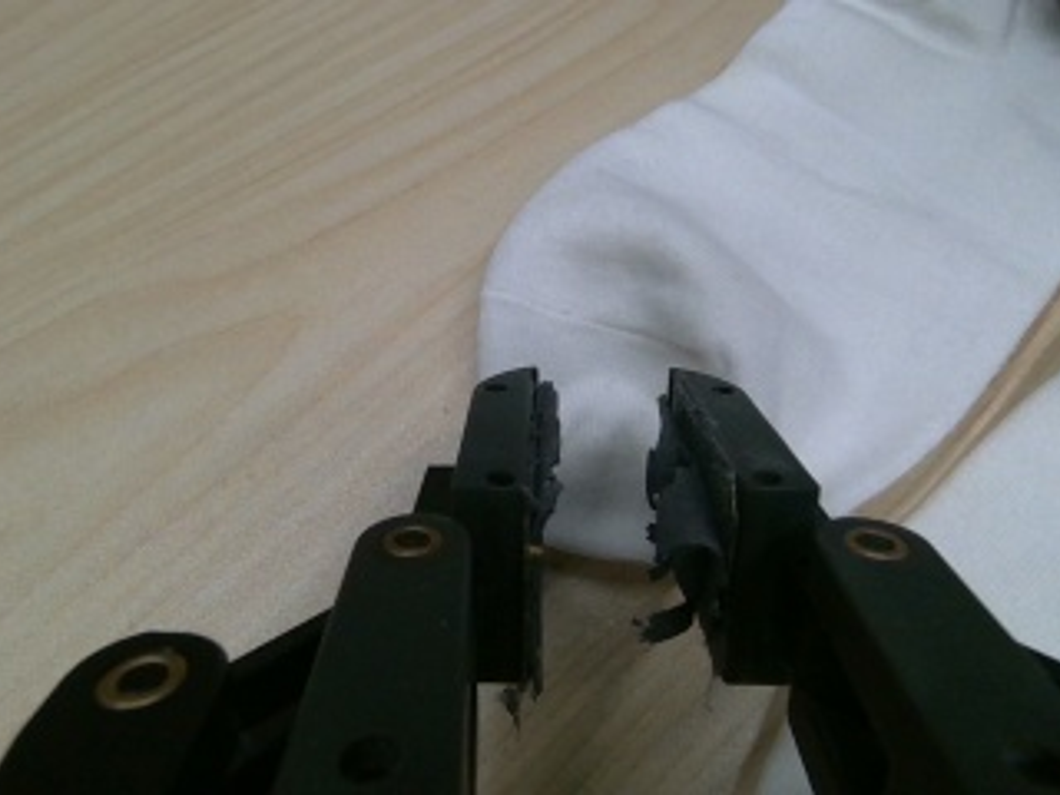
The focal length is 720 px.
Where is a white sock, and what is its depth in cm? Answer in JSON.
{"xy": [813, 240], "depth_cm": 14.0}
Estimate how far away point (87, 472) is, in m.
0.115
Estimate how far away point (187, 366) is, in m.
0.124
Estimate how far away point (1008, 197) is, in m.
0.147
